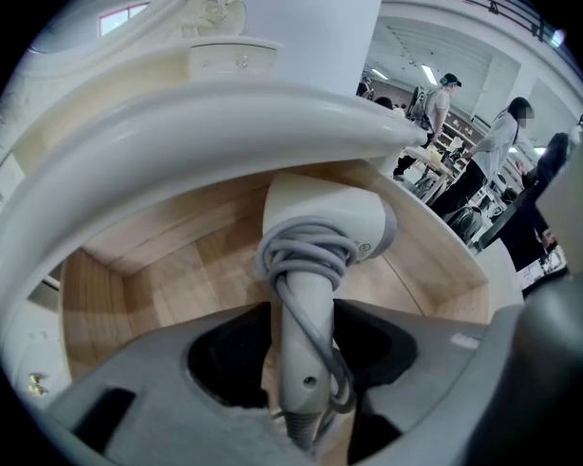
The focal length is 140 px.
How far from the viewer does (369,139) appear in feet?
0.213

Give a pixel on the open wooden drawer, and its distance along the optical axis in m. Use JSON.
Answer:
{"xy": [179, 269], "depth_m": 0.131}

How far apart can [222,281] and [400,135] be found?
0.196 metres

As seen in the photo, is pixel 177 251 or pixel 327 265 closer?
pixel 327 265

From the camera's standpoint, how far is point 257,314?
0.075 m

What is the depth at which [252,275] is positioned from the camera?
0.459 feet

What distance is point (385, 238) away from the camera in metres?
0.116

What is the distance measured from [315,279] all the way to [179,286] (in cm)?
13.6

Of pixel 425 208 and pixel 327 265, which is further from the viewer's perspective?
pixel 425 208

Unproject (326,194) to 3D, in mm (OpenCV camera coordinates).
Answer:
(28, -32, 113)

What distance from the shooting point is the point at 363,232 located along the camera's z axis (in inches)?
4.44

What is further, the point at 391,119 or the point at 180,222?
the point at 180,222

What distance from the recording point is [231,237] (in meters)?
0.161

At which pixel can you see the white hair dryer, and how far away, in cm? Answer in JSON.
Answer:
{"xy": [322, 231], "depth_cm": 9.8}

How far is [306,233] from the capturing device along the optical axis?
97mm

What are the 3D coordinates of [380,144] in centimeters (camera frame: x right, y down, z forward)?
(5.6, -5.7, 7.4)

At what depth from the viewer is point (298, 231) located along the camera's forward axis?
97 millimetres

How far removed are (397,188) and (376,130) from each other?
100 mm

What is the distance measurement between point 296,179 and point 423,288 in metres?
0.203
